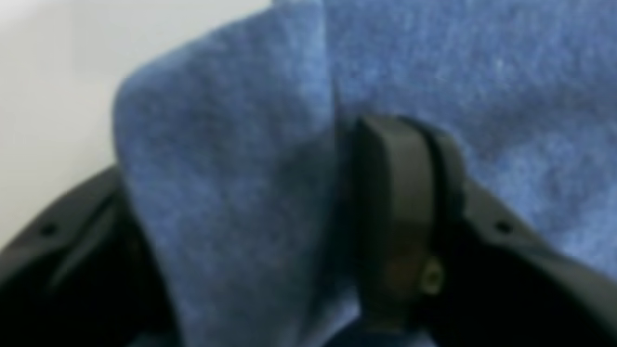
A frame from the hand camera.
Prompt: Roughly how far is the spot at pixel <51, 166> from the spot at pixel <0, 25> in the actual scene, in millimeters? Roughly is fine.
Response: 33

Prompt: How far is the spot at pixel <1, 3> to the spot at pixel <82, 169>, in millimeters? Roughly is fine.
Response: 41

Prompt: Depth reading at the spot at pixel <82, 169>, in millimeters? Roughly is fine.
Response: 111

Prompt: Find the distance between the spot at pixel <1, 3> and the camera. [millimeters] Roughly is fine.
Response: 108

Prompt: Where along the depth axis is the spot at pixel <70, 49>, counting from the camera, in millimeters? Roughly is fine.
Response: 111

